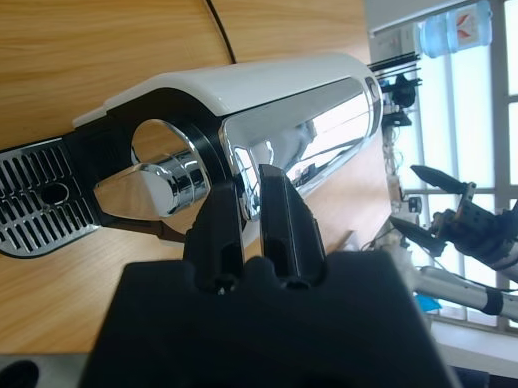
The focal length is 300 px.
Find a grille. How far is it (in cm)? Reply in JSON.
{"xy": [28, 204], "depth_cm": 22.5}
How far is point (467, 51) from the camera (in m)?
1.807
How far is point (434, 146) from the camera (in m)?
2.096
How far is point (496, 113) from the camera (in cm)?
181.9
